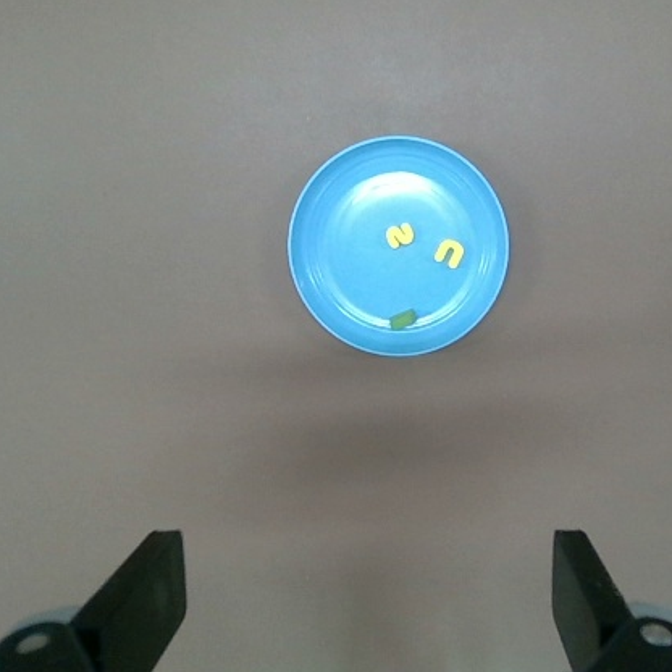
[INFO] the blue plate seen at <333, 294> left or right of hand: left
